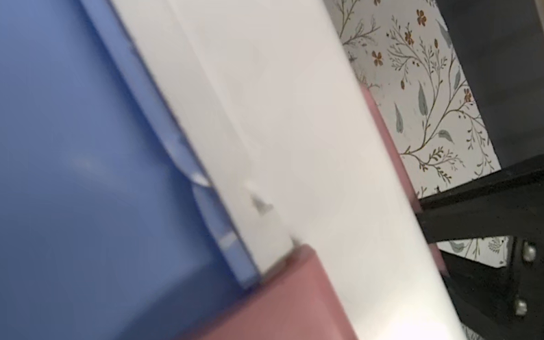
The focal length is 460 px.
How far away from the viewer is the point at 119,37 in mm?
100

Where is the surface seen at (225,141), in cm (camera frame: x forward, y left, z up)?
(10.6, 0.9, 0.5)

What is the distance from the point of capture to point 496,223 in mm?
149

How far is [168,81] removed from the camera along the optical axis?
102 millimetres

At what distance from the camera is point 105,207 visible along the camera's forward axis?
99mm

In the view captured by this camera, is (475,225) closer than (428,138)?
Yes

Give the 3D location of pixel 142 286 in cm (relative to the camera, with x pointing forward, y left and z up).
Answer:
(10.0, 2.5, -2.3)

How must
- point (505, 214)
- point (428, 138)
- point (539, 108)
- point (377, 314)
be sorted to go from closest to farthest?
point (377, 314) → point (505, 214) → point (428, 138) → point (539, 108)

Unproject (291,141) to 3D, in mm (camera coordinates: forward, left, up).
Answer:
(118, -6, 6)

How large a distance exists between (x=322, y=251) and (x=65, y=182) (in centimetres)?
5.8

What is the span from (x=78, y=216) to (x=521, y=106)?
563 millimetres

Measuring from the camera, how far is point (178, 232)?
4.03 inches

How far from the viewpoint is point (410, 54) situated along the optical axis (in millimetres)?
436

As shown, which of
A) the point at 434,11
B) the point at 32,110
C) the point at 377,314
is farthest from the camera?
the point at 434,11

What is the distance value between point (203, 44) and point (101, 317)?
0.058 metres

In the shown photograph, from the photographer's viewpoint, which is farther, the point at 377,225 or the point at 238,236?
the point at 377,225

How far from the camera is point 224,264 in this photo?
4.09 inches

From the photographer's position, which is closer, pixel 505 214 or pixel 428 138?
pixel 505 214

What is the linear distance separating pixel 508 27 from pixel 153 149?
1.735ft

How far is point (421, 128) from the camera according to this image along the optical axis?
1.397 feet

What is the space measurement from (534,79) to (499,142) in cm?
9.2

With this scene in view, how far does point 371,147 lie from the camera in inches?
5.26

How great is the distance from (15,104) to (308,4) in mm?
71
